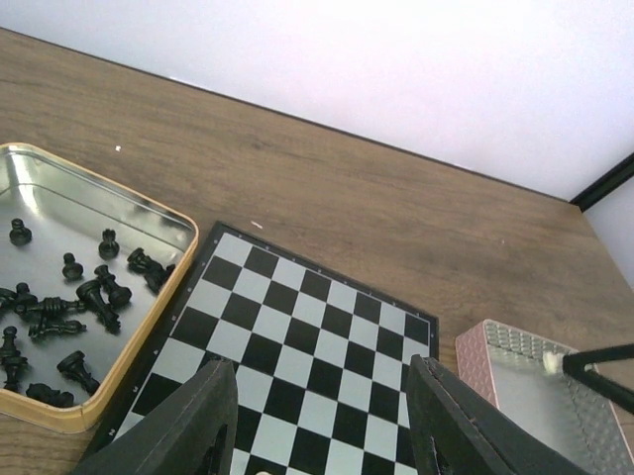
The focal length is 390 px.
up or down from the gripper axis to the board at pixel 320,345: down
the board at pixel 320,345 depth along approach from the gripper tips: 0.23 m
